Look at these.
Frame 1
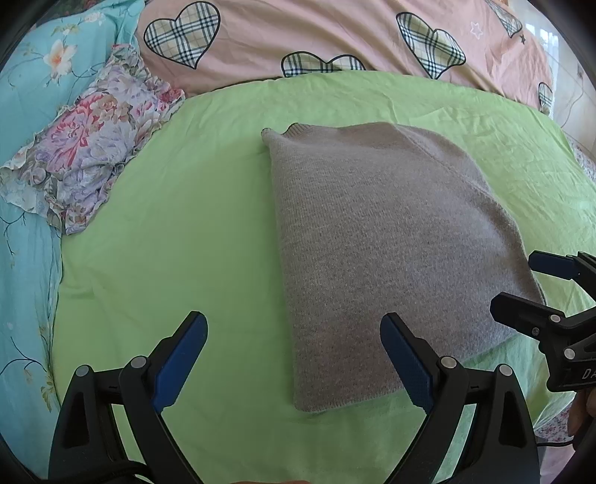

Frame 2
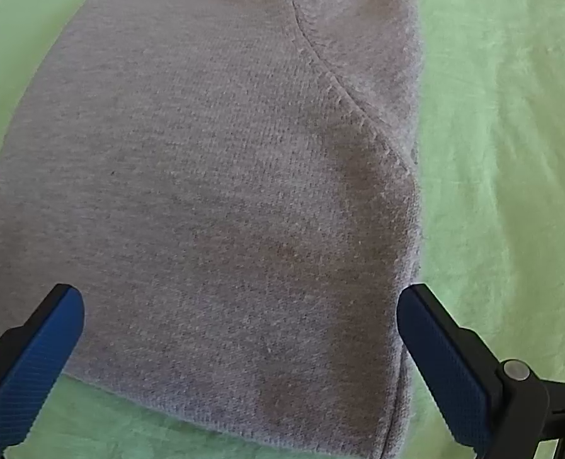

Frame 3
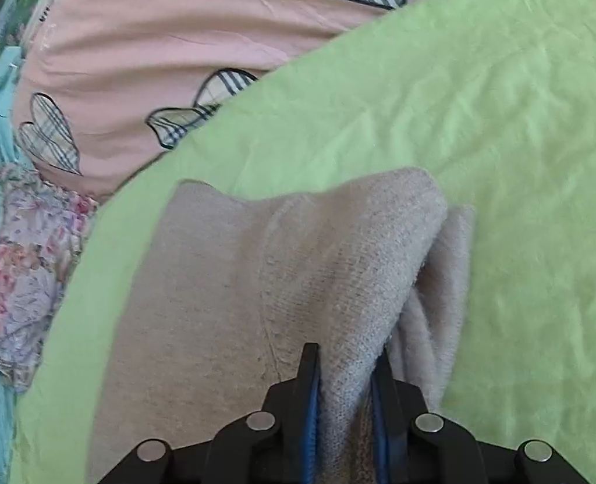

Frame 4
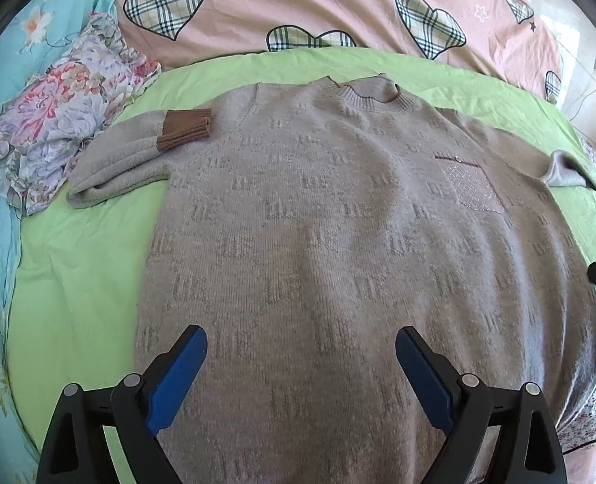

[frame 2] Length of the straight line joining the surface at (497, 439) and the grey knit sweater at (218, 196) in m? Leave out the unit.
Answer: 0.123
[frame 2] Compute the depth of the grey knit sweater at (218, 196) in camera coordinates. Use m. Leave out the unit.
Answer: 0.145
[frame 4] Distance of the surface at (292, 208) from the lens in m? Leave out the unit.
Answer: 0.205
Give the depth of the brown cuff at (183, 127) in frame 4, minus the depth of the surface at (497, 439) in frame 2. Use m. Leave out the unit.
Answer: 0.205
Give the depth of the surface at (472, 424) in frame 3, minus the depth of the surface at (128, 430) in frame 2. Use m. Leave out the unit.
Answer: -0.038
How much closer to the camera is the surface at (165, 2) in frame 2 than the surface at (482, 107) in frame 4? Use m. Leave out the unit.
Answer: 0.145
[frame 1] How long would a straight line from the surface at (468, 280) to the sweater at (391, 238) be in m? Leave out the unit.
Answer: 0.072
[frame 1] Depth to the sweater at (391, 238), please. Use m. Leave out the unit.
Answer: 0.152
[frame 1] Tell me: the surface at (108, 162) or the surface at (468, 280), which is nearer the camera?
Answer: surface at (468, 280)
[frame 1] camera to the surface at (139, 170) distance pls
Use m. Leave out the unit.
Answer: 0.339
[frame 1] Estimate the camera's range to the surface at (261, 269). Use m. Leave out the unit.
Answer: 0.198
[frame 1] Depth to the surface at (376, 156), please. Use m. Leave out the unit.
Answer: 0.202
